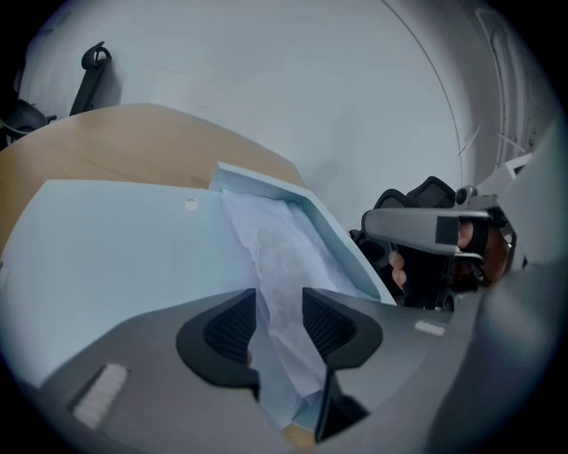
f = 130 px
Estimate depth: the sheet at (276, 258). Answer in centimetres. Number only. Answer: 18.0
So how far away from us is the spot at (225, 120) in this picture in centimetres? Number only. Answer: 60.5
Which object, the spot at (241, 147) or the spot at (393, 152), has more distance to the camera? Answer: spot at (393, 152)
